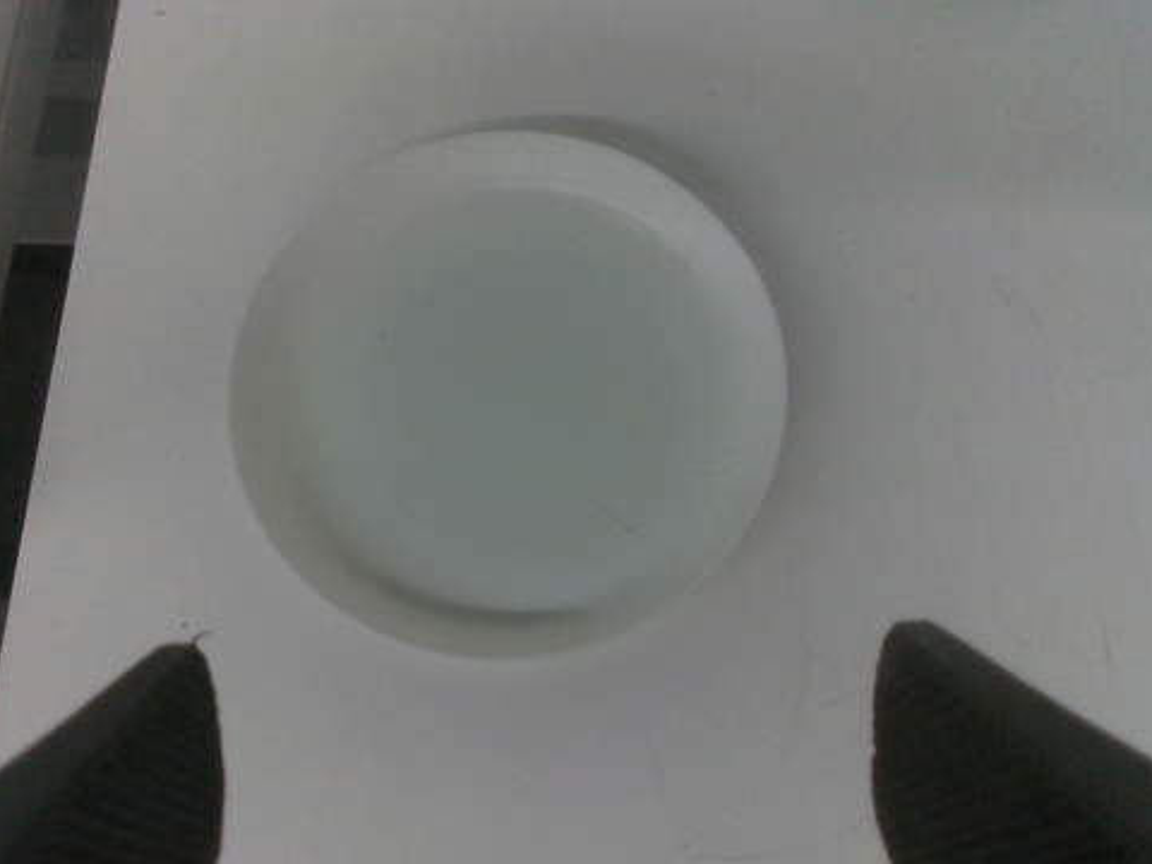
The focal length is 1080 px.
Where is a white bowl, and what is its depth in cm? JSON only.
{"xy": [507, 399], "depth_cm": 36.8}
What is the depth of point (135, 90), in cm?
41.3
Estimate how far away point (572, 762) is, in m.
0.336
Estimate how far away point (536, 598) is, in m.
0.349
